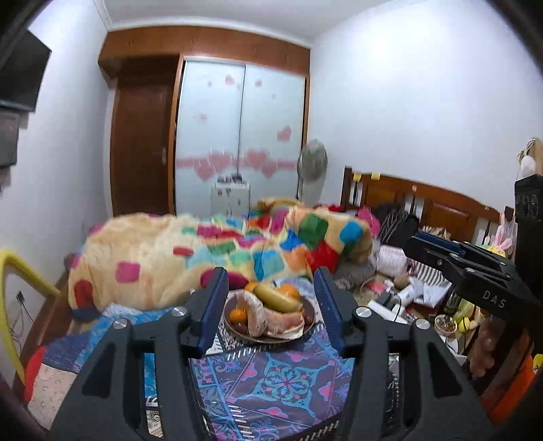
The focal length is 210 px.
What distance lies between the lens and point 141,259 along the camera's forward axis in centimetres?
62.6

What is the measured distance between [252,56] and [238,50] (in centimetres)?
17.6

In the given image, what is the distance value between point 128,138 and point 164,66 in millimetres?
1019

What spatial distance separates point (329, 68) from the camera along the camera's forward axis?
1.815m

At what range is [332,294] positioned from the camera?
0.294 ft

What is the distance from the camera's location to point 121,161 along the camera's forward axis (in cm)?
212.8

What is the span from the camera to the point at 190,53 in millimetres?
1573

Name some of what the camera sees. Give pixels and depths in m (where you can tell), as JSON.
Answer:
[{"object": "small dark fruit", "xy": [240, 327], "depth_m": 0.359}, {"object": "colourful patchwork quilt", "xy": [210, 251]}, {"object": "patterned cloth", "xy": [278, 380], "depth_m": 0.260}, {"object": "wooden headboard", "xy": [427, 199], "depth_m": 1.091}, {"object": "long yellow fruit", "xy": [275, 297], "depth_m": 0.389}]

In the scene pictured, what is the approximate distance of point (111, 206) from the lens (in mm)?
2209

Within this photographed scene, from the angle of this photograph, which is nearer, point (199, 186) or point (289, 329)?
point (289, 329)

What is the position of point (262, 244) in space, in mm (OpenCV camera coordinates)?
(-39, 106, 869)

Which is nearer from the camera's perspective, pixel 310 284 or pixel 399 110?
pixel 310 284

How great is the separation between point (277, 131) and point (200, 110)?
0.904m

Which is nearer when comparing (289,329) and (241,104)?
(289,329)

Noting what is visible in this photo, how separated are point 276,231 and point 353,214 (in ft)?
2.785

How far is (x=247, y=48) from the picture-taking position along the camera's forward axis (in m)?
1.776

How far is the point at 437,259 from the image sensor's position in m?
0.123

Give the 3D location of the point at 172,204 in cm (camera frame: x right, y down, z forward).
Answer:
(-104.7, -14.7, 201.6)
